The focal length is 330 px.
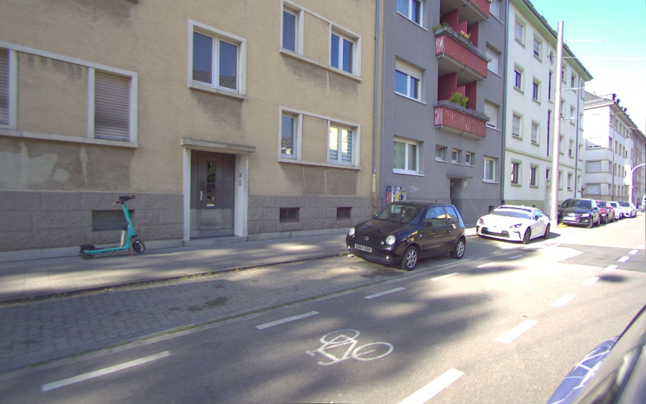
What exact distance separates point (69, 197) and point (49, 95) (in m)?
1.94

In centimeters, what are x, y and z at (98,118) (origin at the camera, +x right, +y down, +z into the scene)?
(-474, -165, 719)

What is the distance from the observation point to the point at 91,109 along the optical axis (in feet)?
22.8

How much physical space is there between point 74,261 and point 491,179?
20.5 metres

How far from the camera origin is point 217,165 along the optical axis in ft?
30.0

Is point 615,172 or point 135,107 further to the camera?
point 615,172

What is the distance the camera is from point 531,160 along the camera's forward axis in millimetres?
24159

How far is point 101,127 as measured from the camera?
7.21 m

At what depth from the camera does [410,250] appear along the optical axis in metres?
7.26

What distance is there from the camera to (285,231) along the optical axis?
10.2 m

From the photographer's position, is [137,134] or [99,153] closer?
[99,153]

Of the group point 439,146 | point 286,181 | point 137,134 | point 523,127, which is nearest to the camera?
point 137,134

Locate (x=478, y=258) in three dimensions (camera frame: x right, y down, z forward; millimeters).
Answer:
(4332, 1561, 9069)

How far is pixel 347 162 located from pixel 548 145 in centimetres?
2278

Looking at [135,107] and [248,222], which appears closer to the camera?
[135,107]

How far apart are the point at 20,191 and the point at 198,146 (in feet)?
11.5

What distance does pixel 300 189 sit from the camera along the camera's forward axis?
1060cm

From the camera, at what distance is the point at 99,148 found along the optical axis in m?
7.04

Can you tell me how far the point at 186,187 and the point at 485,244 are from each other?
940 cm

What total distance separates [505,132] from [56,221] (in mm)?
22136

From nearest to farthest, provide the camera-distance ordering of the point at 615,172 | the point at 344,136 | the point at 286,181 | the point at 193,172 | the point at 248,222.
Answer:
1. the point at 193,172
2. the point at 248,222
3. the point at 286,181
4. the point at 344,136
5. the point at 615,172

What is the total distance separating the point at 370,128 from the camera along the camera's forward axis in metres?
12.7

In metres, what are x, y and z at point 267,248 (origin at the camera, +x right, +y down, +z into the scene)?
(-1.28, 1.21, 8.35)
